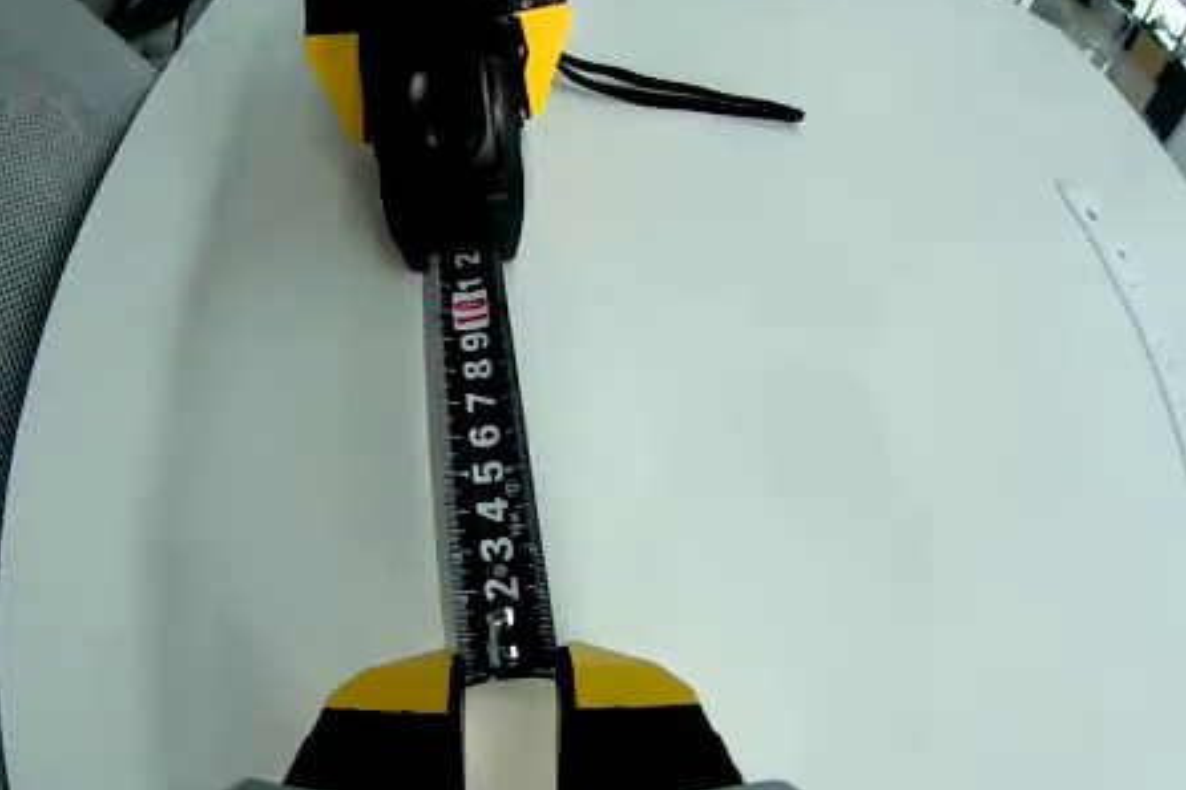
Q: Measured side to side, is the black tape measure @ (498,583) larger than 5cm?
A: nope
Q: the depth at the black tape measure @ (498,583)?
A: roughly 13cm
